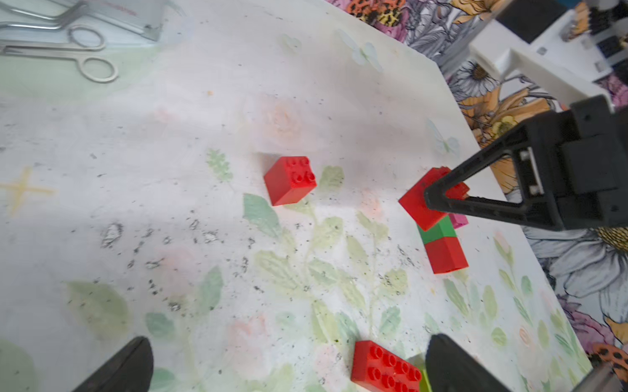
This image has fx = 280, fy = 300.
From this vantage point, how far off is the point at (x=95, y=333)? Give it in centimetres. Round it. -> 16 cm.
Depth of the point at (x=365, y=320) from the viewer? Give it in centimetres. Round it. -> 29 cm.
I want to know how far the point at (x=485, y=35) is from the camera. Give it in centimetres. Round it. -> 21 cm.
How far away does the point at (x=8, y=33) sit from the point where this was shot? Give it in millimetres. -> 202 mm.
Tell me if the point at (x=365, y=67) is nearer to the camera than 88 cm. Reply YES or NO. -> YES.
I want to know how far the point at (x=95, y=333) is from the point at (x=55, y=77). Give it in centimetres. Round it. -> 19 cm.
